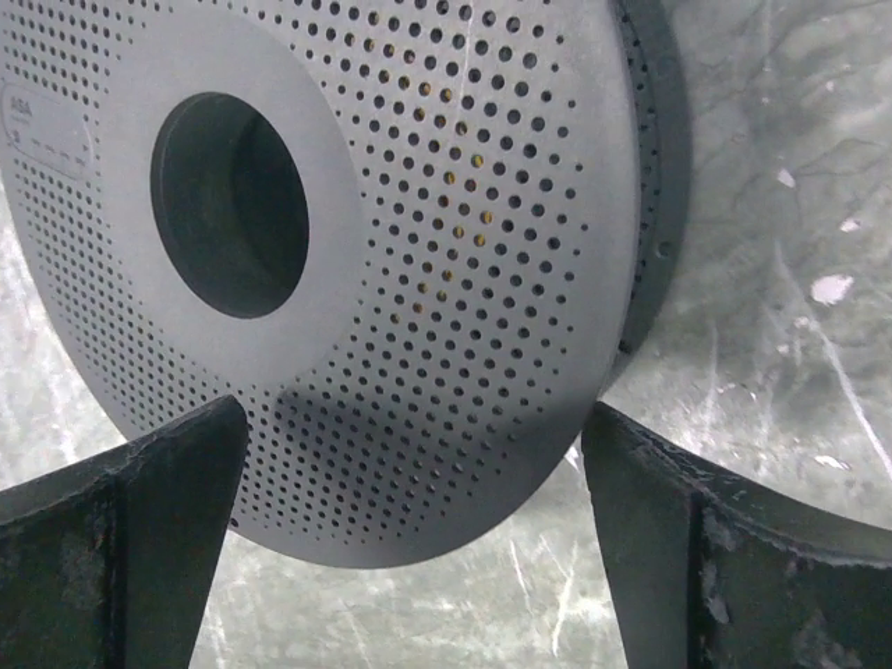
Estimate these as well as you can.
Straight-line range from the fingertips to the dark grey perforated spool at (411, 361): 22 millimetres.
